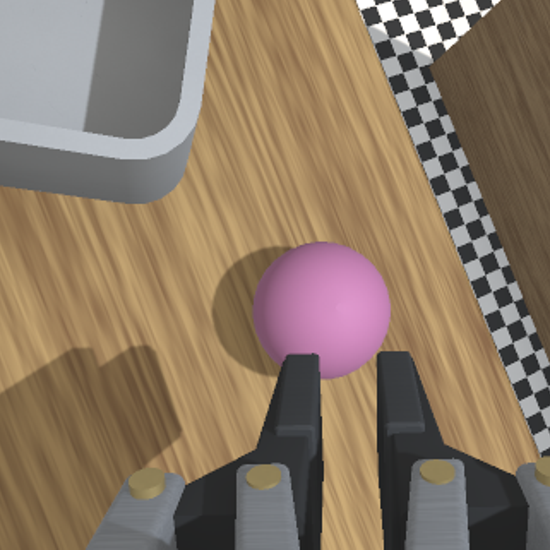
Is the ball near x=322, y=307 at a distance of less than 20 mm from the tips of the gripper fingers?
No.
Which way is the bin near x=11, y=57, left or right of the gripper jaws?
Pretty sure it's left.
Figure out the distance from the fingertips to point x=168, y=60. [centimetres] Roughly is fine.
It's 14 cm.
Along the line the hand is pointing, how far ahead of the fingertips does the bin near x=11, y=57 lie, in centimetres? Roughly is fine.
About 10 cm.
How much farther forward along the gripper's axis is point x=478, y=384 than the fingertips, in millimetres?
Roughly 95 mm ahead of the tips.
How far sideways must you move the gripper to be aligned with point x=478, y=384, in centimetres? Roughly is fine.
Just about 4 cm right.
